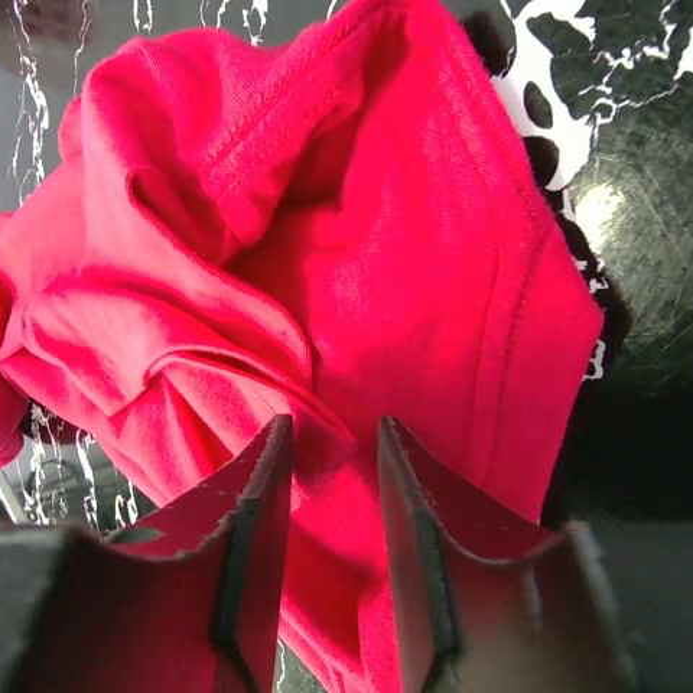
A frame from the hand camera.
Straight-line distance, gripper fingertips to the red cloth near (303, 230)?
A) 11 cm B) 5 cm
B)
